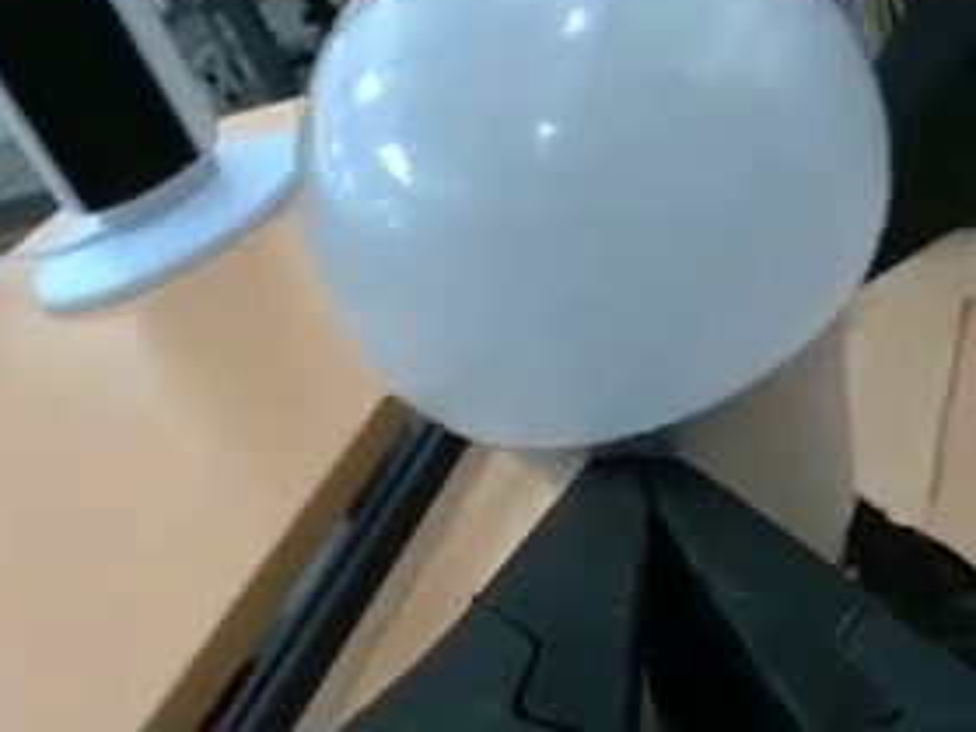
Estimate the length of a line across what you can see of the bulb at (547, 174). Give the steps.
Physical size ≈ 5.4 cm
Endpoints: (326, 285), (848, 24)
Size in the image = √((848 - 326)² + (285 - 24)²) = 584 px
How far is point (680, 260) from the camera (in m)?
0.096
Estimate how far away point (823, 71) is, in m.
0.102
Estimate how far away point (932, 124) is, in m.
0.133
